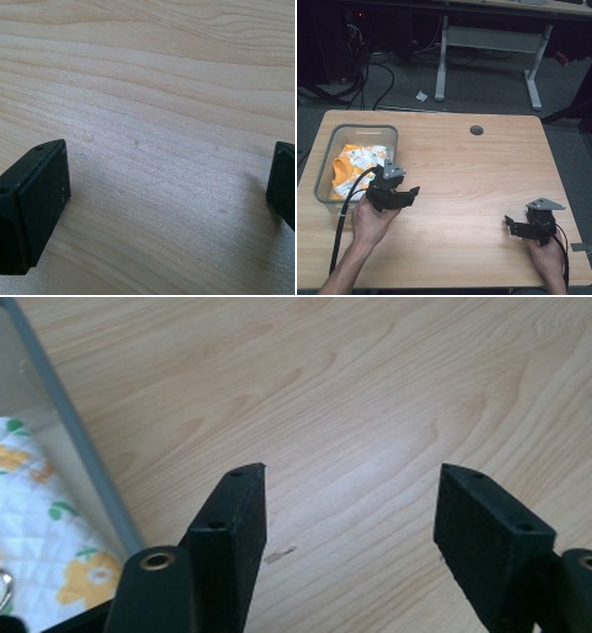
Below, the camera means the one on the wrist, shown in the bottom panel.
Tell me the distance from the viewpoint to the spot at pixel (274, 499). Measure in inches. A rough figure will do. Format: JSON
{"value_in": 9}
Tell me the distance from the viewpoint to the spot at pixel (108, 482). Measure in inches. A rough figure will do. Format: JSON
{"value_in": 6}
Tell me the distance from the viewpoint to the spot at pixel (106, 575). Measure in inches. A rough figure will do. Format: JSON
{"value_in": 7}
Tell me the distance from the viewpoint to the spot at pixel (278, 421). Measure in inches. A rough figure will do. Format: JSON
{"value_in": 11}
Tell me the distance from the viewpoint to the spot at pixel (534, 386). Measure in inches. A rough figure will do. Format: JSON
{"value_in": 11}
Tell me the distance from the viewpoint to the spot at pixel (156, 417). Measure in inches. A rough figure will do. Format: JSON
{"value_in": 11}
